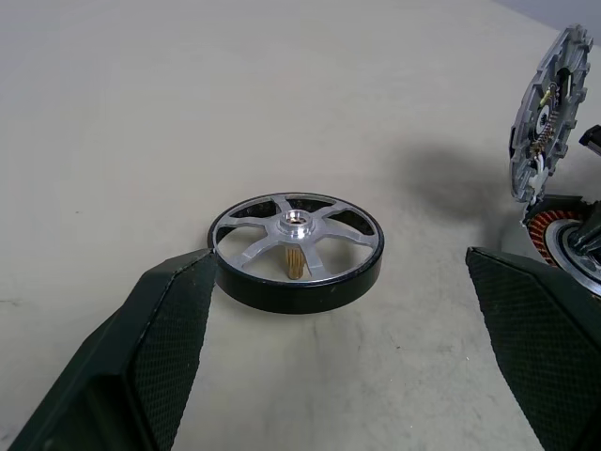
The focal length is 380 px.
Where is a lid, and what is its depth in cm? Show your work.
Position in the image: (546, 119)
Edges: (518, 199), (578, 25)
Size in the image = √((578 - 518)² + (199 - 25)²) = 184 px
True size ≈ 8.7 cm
Depth = focal length · true size / size in the image = 380 · 8.7 / 184 = 18.0 cm
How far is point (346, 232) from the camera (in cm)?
16.6
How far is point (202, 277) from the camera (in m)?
0.092
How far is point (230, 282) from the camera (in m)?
0.139
